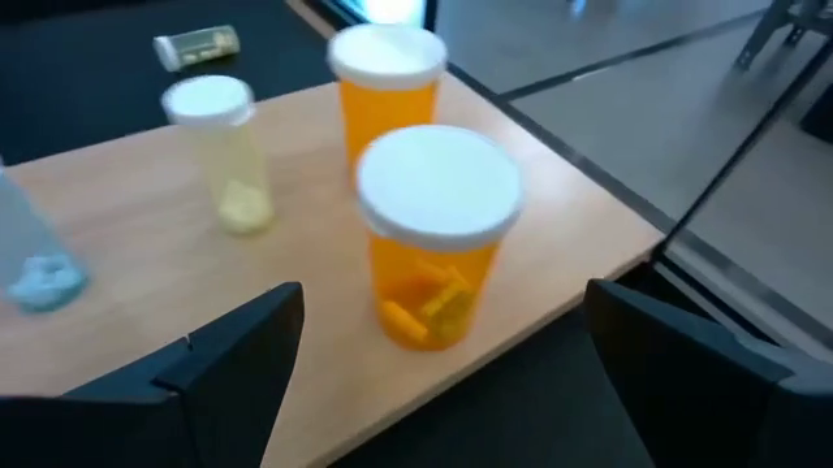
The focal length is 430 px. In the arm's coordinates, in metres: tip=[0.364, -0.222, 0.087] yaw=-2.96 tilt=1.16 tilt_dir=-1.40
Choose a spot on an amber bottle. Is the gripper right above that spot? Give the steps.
Amber bottle: pixel (436, 234)
Where the gripper would land: (438, 389)
Offset right in the image ~ -0.006 m
Offset up in the image ~ 0.008 m
Image right, in the arm's axes = (cos(yaw), sin(yaw)) = (cos(-2.96), sin(-2.96)) = (-0.984, -0.181)
Image up, in the arm's axes = (-sin(yaw), cos(yaw)) = (0.181, -0.984)
Move = offset right * image right + offset up * image up = -0.006 * (-0.984, -0.181) + 0.008 * (0.181, -0.984) = (0.007, -0.007) m
Target = tip + move = (0.364, -0.222) + (0.007, -0.007) = (0.371, -0.229) m
Length of the move = sqrt(0.007**2 + (-0.007)**2) = 0.010 m
Lined up (within 0.02 m)? 0.010 < 0.02, so yes
